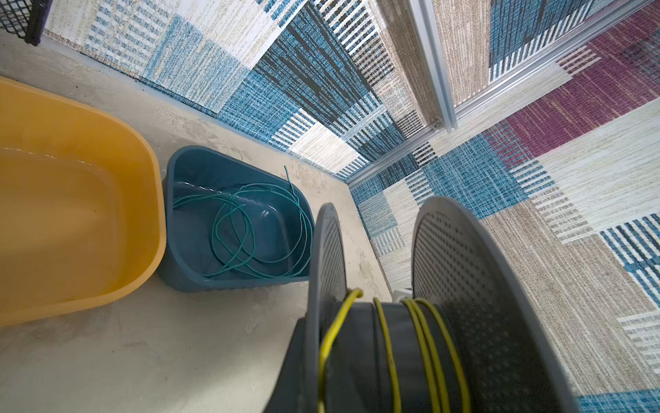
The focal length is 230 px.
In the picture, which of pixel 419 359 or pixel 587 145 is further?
pixel 587 145

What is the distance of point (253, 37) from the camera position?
377mm

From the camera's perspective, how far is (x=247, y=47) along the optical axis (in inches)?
15.20

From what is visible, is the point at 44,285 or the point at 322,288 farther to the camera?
the point at 44,285

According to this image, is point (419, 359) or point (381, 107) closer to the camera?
point (419, 359)

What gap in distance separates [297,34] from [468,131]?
59.8cm

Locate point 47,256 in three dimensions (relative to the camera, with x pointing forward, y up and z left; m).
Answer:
(0.190, -0.044, 0.222)

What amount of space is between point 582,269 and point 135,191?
2.851ft

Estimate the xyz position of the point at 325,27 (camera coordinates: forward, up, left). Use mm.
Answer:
(400, 279, -15)

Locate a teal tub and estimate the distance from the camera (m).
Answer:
(189,171), 0.305 m

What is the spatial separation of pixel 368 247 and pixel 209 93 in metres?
0.589

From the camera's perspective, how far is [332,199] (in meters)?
0.693

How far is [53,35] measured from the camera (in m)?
0.288

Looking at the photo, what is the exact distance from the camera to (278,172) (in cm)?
52.8

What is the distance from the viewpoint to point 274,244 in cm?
40.8

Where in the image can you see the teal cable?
(214, 232)

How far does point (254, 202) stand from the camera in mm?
410

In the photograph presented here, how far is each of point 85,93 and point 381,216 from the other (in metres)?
0.783

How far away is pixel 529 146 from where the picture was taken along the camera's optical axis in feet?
2.040
